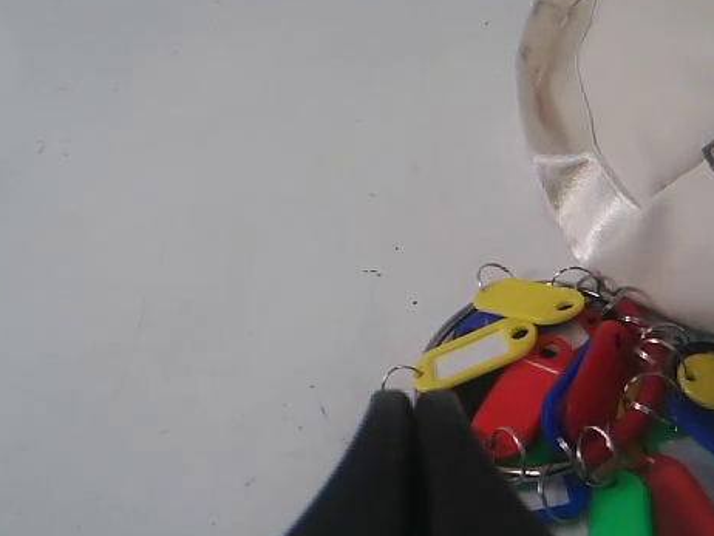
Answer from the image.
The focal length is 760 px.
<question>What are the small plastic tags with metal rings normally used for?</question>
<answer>Labelling and identifying keys</answer>
<question>For this image, determine the depth of the key tags at pixel (x=622, y=434). [cm]</question>
<answer>Roughly 22.7cm.</answer>
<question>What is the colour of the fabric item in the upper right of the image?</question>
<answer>The fabric item is cream.</answer>
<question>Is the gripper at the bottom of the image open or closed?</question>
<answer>Closed</answer>
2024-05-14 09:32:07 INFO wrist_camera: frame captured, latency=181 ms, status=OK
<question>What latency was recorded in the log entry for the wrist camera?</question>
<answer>181 ms</answer>
